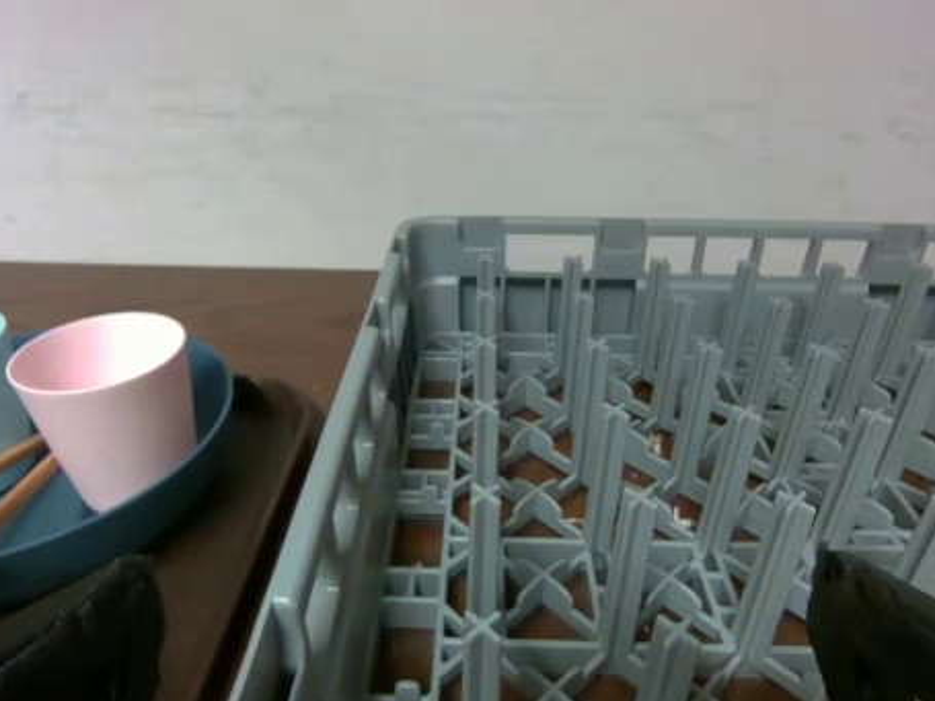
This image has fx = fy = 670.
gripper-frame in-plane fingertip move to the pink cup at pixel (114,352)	left: 7.1 in and down: 2.4 in
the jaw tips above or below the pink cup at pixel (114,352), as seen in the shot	below
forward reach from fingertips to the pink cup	9.2 in
